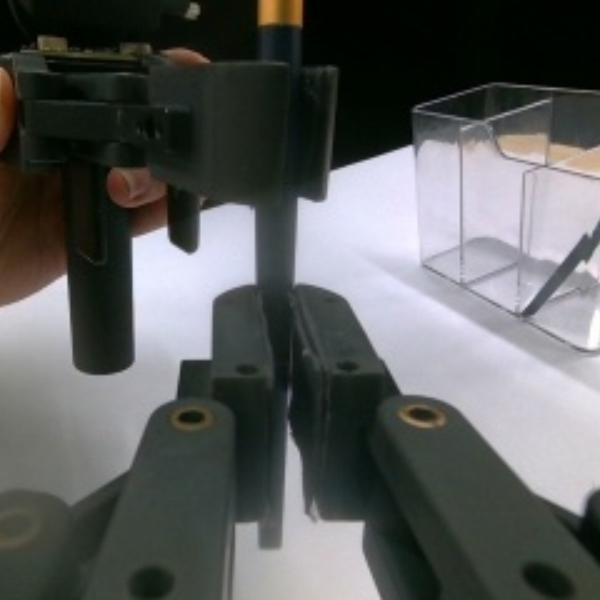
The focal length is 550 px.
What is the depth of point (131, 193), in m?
0.17
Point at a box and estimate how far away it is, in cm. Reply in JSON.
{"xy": [533, 178], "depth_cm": 23.9}
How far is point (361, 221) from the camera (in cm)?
42.6
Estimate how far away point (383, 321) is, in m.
0.31
